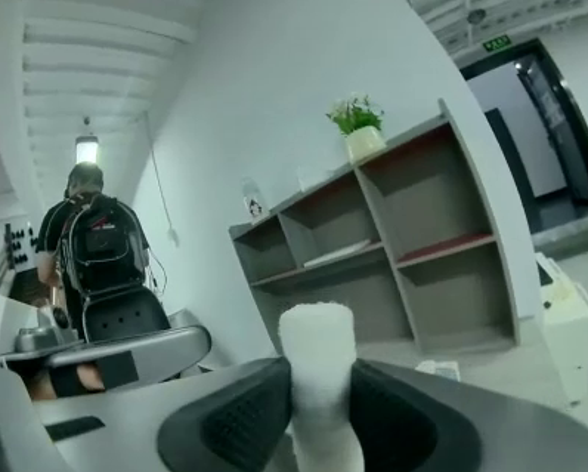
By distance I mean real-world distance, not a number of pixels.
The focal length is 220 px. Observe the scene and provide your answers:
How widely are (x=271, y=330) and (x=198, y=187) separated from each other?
3.022 ft

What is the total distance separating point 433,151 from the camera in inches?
19.67

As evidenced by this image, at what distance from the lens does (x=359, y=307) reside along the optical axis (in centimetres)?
72.6

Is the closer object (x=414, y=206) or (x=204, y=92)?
(x=414, y=206)

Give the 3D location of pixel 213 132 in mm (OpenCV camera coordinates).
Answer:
(-428, -543, 1116)

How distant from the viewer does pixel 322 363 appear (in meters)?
0.094

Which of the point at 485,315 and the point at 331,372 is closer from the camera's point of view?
the point at 331,372

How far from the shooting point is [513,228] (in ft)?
1.302

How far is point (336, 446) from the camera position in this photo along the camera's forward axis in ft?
0.282

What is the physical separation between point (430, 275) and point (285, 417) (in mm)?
607

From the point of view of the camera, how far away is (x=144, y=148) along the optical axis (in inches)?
76.46

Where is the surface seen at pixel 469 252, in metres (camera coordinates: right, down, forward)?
(0.453, 0.036, 0.478)

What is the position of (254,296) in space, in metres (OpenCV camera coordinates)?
(-0.166, 0.250, 0.910)

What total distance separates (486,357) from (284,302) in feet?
2.560

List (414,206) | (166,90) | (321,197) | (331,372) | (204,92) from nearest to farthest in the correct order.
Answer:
1. (331,372)
2. (414,206)
3. (321,197)
4. (204,92)
5. (166,90)

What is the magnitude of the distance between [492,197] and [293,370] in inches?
23.81

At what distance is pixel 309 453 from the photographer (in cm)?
8.9

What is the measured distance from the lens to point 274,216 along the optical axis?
0.752 metres

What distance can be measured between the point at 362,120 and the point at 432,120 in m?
0.189

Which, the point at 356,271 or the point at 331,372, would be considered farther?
the point at 356,271

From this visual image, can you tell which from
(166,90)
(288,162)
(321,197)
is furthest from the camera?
(166,90)

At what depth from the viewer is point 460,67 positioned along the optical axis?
1.993m

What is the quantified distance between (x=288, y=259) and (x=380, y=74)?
2.354ft
